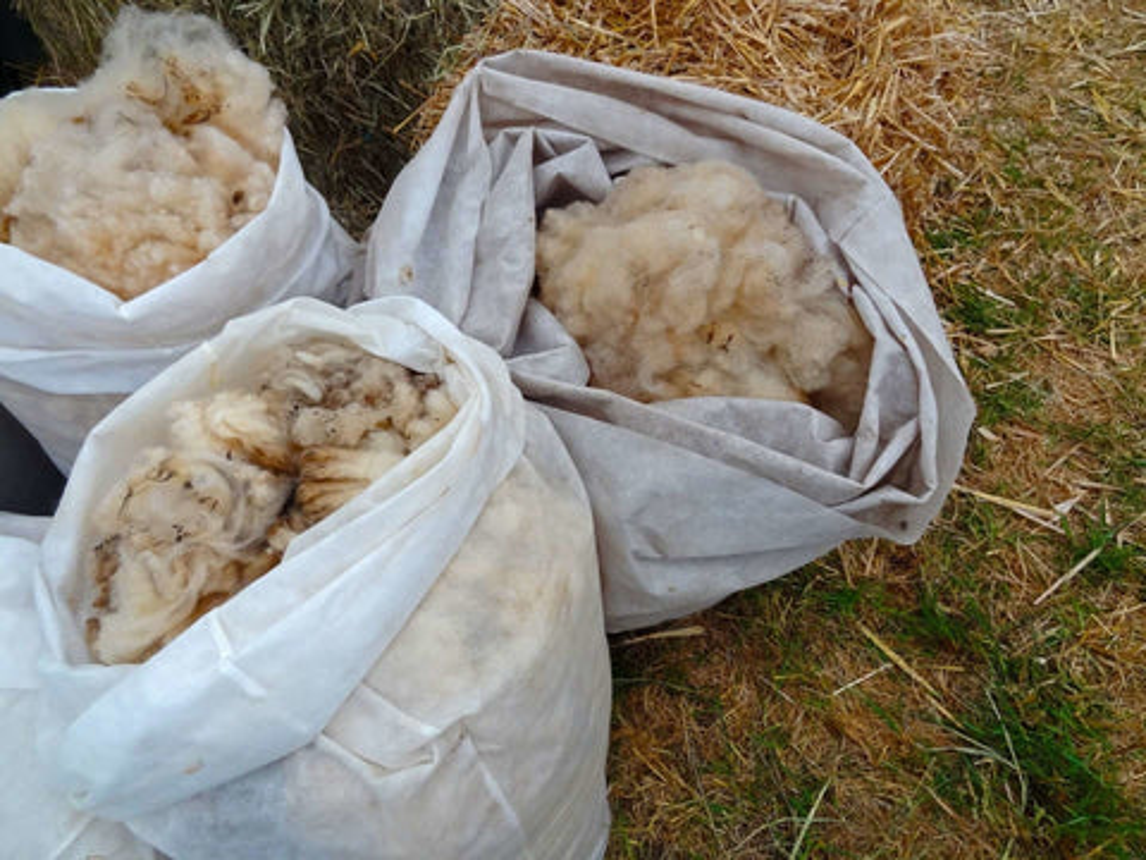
Input: Looking at this picture, how long is the wool clump at (249, 488)? [metres] Round it. Just the number.
Output: 0.4
